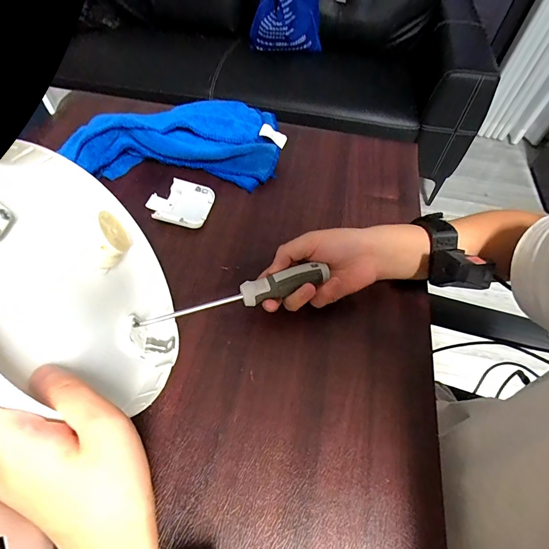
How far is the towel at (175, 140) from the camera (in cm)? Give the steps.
Edges: (61, 145), (278, 162)
Physical size ≈ 30.5 cm
Apparent size = √((278 - 61)² + (162 - 145)²) = 218 px
Focal length ≈ 330 px
Depth = focal length × physical size / apparent size = 330 × 30.5 / 218 = 46.2 cm
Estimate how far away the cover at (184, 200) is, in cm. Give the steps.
Edges: (150, 195), (209, 212)
Physical size ≈ 7.9 cm
Apparent size = √((209 - 150)² + (212 - 195)²) = 61 px
Depth = focal length × physical size / apparent size = 330 × 7.9 / 61 = 42.7 cm
